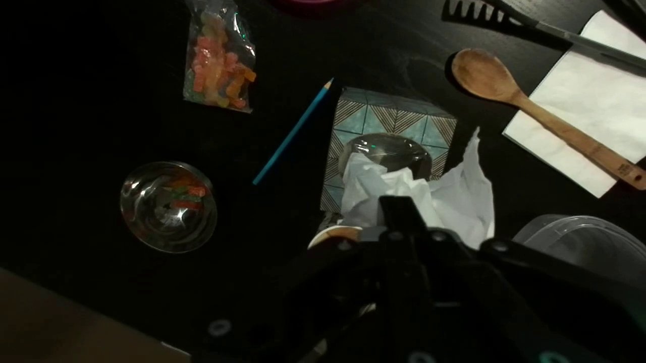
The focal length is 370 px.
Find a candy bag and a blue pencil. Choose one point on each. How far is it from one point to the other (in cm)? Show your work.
Candy bag: pixel (220, 52), depth ≈ 42.7 cm
Blue pencil: pixel (326, 87), depth ≈ 45.4 cm
Offset in the image plane ≈ 12.6 cm
Depth offset = 45.4 - 42.7 = 2.7 cm
Total distance = √(offset in the image plane² + depth offset²) = √(12.6² + 2.7²) = 12.9 cm
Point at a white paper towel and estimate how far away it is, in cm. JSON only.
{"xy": [588, 92], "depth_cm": 43.7}
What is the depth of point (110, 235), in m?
0.54
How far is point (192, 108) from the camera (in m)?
0.47
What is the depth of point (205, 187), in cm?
48.6
